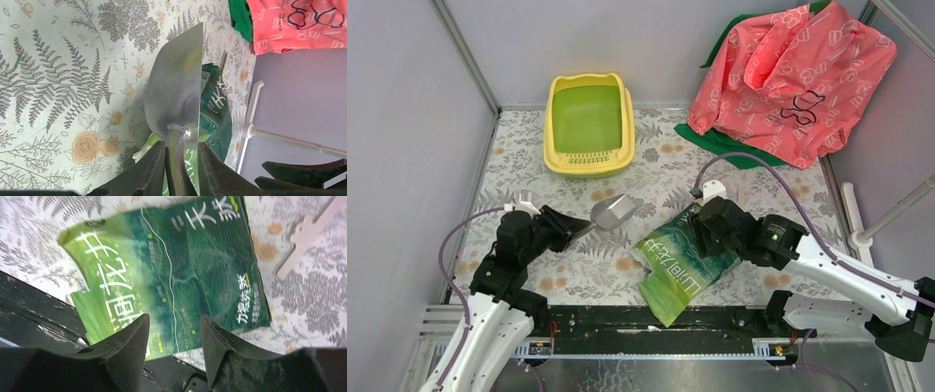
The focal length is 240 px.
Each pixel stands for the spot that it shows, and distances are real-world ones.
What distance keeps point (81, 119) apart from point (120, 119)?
6.3 cm

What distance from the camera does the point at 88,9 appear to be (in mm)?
283

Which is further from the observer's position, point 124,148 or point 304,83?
point 304,83

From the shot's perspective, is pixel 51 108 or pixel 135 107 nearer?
pixel 51 108

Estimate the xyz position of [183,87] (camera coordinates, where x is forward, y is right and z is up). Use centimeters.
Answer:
(15.7, 0.7, 0.6)

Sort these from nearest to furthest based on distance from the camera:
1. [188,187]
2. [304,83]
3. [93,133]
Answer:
[188,187] → [93,133] → [304,83]

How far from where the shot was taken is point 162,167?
118mm

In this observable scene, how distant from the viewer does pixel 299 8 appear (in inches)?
27.08

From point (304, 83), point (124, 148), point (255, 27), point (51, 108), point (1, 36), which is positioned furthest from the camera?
point (304, 83)

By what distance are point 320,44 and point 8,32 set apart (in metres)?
0.820

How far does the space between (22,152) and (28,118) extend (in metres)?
0.034

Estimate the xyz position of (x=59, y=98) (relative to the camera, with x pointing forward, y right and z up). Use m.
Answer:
(0.265, -0.121, 0.000)

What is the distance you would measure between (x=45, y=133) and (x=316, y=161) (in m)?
0.799

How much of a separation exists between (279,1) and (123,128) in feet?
1.958

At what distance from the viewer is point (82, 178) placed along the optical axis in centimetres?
29.9

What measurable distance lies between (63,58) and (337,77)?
2.695ft

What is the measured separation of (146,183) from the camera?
0.260 ft

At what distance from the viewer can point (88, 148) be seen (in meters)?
0.302

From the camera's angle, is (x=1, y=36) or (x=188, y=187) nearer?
(x=188, y=187)

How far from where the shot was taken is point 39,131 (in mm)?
250

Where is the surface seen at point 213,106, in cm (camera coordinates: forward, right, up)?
(39.6, 6.6, -1.4)

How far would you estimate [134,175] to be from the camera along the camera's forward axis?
3.49 inches

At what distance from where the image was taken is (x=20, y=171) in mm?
238
